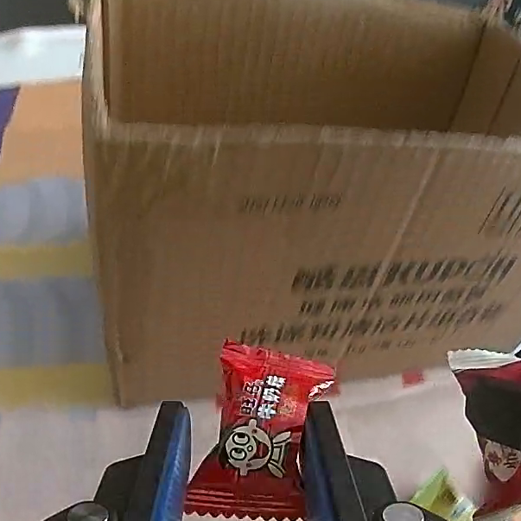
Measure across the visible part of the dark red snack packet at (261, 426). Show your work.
Actual size ≈ 3.9 cm
Opposite edges: (243, 517), (277, 352)
Size in pixels = √((277 - 243)² + (517 - 352)²) = 168 px
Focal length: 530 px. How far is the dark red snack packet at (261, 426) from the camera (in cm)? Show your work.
Depth = focal length × actual size / size in pixels = 530 × 3.9 / 168 = 12.3 cm
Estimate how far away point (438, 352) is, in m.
0.26
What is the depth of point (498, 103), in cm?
27.9
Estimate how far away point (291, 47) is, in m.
0.26
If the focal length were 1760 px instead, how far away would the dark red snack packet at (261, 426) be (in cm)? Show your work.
Depth = focal length × actual size / size in pixels = 1760 × 3.9 / 168 = 40.9 cm
